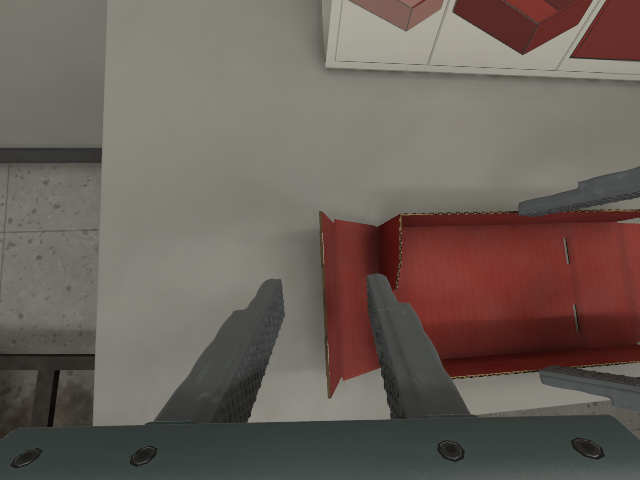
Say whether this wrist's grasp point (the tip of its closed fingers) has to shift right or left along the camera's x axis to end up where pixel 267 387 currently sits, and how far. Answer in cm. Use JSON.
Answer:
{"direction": "left", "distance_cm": 5.0}

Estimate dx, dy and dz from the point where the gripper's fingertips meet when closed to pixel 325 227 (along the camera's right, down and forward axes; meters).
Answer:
(0.001, -0.042, 0.039)

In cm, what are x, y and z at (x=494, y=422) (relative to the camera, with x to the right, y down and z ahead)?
(3.5, 3.7, 6.9)

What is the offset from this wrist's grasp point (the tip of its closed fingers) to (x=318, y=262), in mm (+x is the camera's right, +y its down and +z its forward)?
(-5, -12, 124)

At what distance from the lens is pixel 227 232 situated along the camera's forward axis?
1.059 ft

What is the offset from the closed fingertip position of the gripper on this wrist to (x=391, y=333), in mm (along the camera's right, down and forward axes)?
(24, 2, -76)

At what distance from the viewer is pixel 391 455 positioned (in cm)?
6.3

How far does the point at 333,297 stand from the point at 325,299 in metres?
0.04

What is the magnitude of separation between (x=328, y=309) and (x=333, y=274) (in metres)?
0.04

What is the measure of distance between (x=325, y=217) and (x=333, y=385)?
0.381 ft

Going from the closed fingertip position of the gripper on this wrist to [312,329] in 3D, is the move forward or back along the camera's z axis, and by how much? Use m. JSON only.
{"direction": "forward", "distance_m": 0.115}

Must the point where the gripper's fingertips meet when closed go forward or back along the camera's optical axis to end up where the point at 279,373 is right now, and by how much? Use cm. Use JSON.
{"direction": "forward", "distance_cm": 10.5}

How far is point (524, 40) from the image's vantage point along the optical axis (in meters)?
0.35

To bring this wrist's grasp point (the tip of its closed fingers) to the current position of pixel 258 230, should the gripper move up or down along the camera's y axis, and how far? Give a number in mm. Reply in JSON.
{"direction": "up", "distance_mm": 42}

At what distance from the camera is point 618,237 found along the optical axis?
37.4 centimetres

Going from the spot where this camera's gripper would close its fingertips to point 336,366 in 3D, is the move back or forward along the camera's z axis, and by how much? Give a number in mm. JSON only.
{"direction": "forward", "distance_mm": 46}

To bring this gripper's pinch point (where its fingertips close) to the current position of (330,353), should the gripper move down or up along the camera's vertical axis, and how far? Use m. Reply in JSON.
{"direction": "down", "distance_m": 0.042}

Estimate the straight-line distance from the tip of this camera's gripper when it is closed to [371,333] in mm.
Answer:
126

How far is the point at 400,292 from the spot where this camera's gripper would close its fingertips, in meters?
0.15

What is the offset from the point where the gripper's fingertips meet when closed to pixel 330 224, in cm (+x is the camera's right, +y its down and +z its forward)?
(0.5, -4.6, 6.8)
